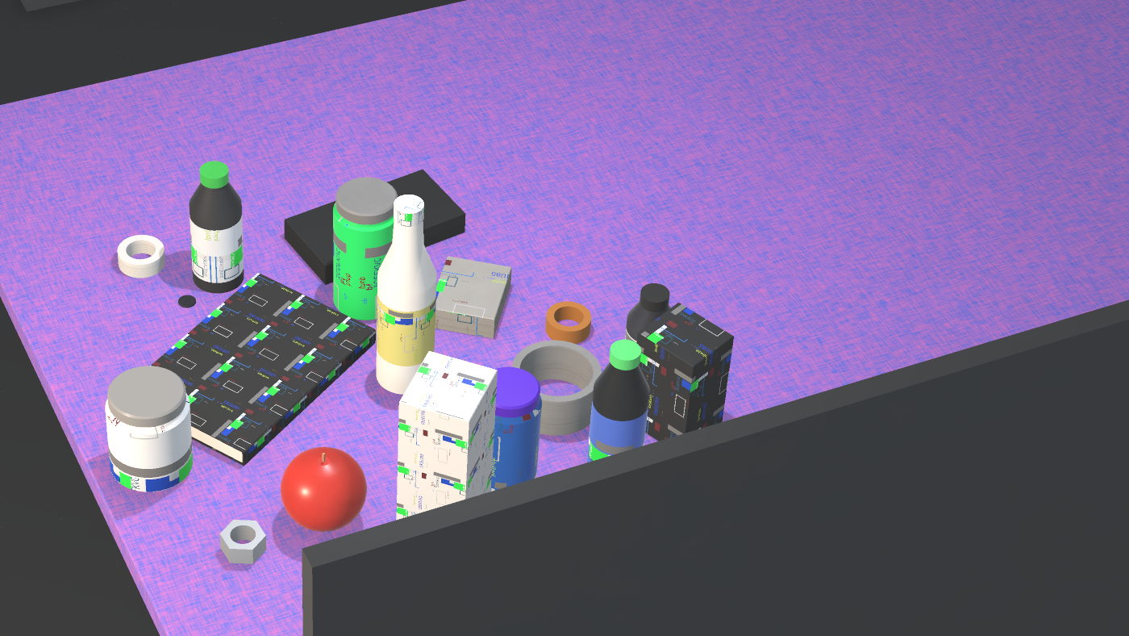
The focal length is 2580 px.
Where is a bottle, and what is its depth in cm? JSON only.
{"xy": [216, 232], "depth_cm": 271.9}
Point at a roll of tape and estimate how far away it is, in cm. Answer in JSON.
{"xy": [141, 265], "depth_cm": 277.6}
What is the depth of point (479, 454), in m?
2.43
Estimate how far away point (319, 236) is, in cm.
281.2
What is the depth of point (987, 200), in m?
2.98
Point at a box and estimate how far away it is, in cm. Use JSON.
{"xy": [684, 371], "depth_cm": 256.2}
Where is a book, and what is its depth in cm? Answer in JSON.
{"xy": [261, 364], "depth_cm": 267.0}
